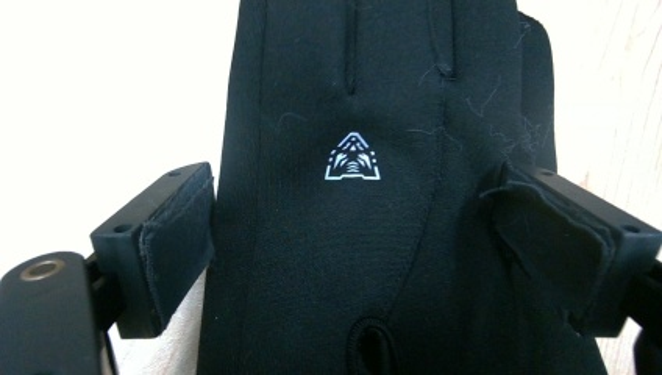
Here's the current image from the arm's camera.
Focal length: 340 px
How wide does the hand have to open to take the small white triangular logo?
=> About 14 mm across.
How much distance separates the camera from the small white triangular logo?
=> I'd estimate 101 mm.
